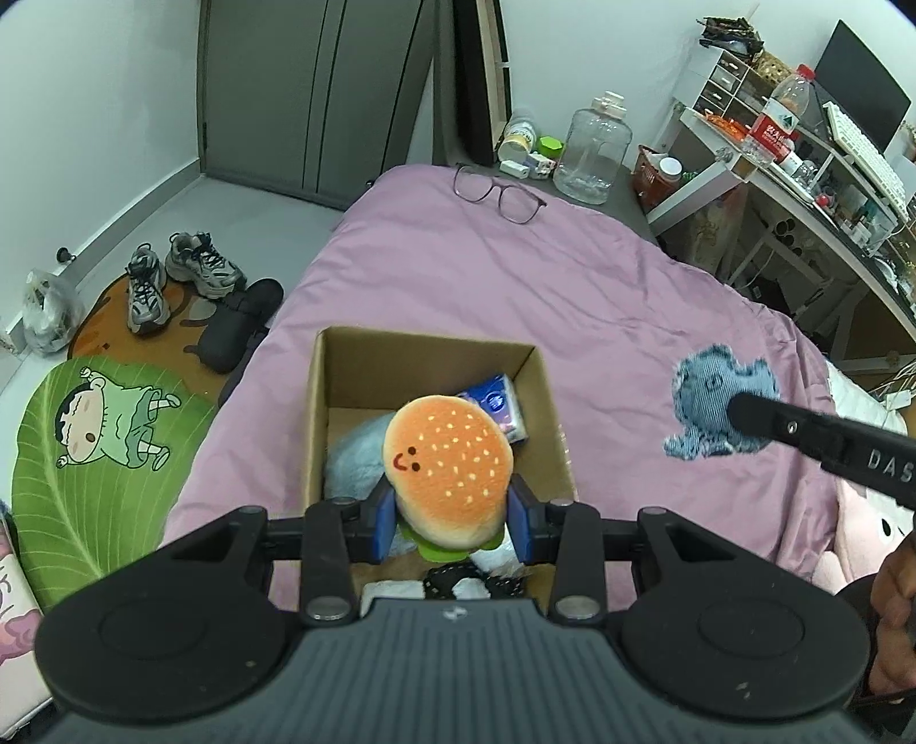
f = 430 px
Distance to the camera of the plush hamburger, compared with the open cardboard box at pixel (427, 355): closer.
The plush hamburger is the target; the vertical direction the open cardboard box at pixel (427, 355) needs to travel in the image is down.
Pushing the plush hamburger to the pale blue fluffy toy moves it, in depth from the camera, farther
